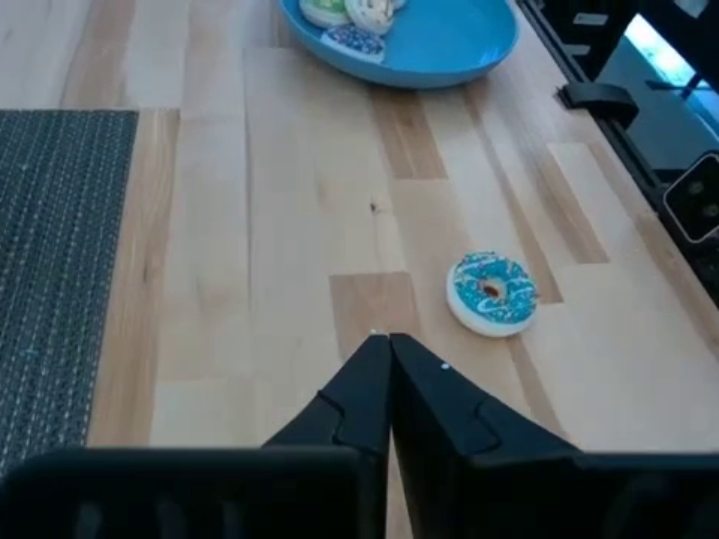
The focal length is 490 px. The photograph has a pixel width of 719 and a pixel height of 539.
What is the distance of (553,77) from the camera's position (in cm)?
42.5

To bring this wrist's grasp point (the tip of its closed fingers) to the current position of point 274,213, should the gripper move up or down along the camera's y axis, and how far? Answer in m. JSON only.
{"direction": "up", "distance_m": 0.054}

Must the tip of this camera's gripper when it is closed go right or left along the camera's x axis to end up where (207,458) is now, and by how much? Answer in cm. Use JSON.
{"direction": "left", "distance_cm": 1.9}

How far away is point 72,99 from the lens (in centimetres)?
32.5

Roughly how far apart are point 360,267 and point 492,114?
188 millimetres

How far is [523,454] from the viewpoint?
0.058m

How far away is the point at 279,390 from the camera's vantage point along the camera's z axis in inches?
8.94

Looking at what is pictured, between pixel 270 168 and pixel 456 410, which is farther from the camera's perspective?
pixel 270 168

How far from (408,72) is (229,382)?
0.819 feet

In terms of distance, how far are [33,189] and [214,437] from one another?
186 mm

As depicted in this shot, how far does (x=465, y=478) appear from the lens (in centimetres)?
5.7

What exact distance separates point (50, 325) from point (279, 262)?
117 mm

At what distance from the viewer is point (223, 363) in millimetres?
231

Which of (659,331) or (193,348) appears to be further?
(659,331)

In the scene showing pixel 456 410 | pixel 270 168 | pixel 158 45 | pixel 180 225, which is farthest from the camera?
pixel 158 45

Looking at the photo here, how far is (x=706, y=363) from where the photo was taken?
0.886 ft

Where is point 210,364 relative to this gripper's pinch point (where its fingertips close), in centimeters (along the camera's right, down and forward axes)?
(-7.9, 2.5, 11.9)

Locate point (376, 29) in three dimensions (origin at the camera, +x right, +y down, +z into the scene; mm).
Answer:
(14, -195, 393)

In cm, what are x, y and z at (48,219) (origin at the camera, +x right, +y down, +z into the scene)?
(-17.3, -2.8, 26.4)

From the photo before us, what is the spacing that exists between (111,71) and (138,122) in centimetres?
6.4

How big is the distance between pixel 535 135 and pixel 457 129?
0.200 ft

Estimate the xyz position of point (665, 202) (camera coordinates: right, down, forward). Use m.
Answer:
(0.204, -0.045, 0.327)

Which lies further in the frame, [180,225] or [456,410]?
[180,225]

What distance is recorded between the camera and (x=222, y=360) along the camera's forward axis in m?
0.231

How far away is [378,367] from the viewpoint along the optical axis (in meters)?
0.086

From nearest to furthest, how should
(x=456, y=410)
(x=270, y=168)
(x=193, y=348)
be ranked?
1. (x=456, y=410)
2. (x=193, y=348)
3. (x=270, y=168)

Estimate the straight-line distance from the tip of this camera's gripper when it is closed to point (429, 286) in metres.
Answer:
0.168
